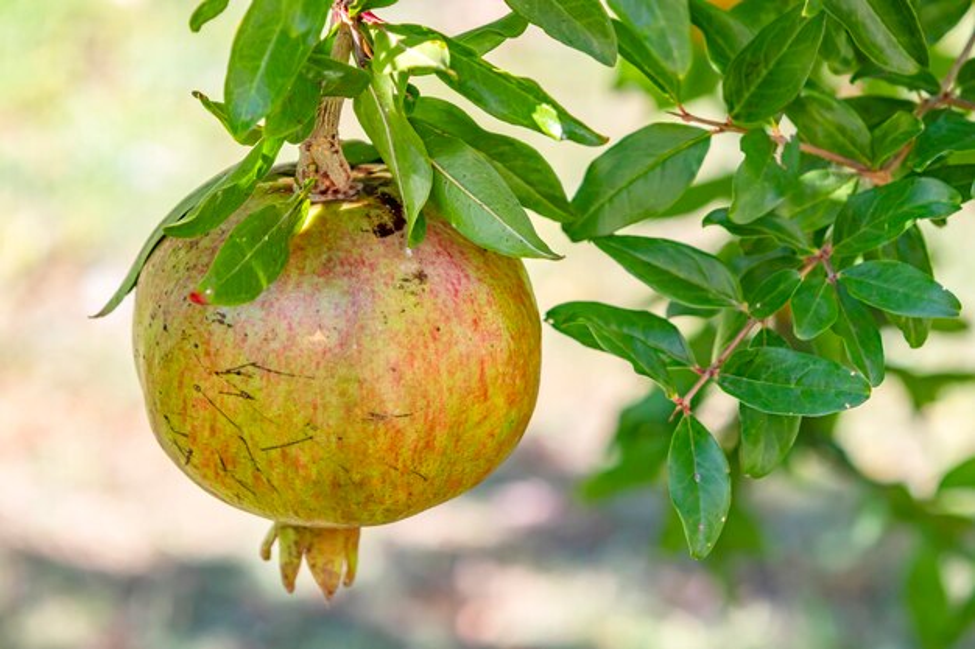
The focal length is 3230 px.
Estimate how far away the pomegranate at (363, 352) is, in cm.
61.3
